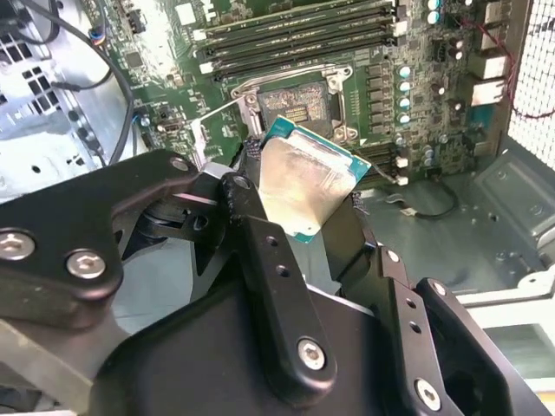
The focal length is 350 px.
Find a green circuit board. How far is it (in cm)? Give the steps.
Position in the image: (186, 52)
Opposite edges: (133, 90), (473, 90)
Size in pixels = 473 − 133 = 340 px
Actual size ≈ 27.8 cm
Distance from the camera = focal length × actual size / size in pixels = 350 × 27.8 / 340 = 28.6 cm
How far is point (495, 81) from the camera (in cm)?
25.5
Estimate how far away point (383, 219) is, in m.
0.313
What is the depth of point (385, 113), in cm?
30.0
